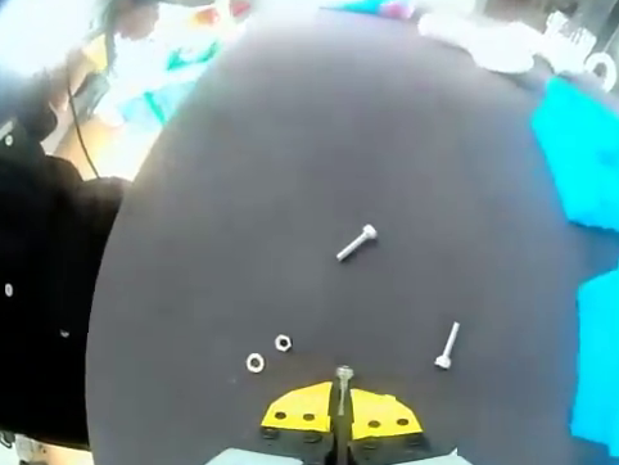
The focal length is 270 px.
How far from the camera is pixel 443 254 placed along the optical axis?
0.139 meters

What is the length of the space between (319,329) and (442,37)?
0.325 meters

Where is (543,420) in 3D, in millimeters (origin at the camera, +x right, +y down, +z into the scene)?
(137, 111, 86)

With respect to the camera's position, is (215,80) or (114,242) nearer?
(114,242)

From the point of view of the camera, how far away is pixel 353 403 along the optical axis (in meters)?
0.079

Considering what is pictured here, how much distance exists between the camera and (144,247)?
0.553 ft

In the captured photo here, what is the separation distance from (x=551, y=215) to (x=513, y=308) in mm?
84

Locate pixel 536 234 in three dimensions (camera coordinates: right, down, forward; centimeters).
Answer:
(14.9, -0.3, 13.5)

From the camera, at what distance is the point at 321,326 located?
0.435 ft

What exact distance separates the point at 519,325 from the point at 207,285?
0.184 meters

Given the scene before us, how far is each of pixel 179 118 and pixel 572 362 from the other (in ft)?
1.205

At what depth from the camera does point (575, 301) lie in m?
0.112

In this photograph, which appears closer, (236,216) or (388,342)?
(388,342)

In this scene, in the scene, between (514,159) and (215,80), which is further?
(215,80)

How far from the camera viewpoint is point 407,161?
16.7 cm

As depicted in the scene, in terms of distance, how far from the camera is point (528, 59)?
0.575ft

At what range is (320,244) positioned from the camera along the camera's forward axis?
0.494 feet

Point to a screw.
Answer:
[343, 383]
